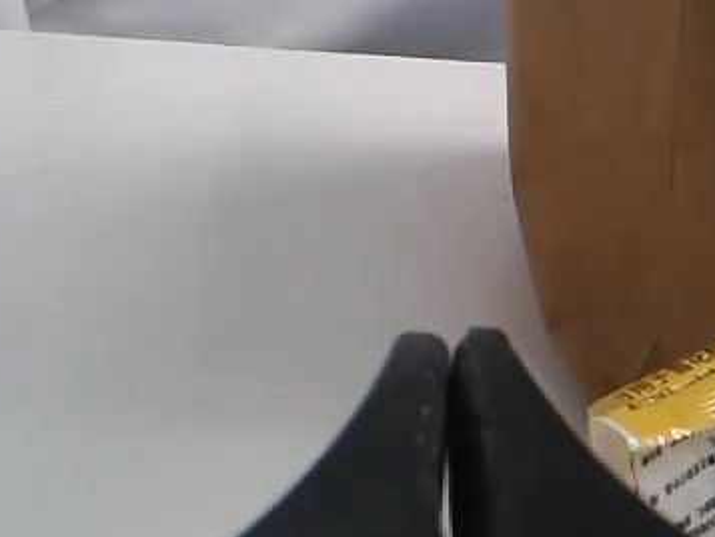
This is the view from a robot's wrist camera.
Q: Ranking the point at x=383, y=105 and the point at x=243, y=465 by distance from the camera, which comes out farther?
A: The point at x=383, y=105.
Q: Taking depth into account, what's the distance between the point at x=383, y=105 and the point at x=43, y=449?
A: 32.0 cm.
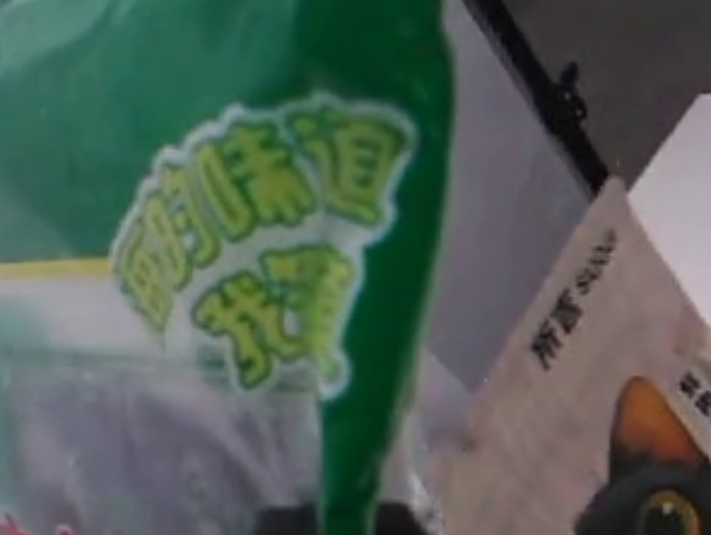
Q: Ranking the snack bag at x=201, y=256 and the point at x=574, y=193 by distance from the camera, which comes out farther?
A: The point at x=574, y=193.
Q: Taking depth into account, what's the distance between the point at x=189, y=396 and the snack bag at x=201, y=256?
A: 1.8 cm.
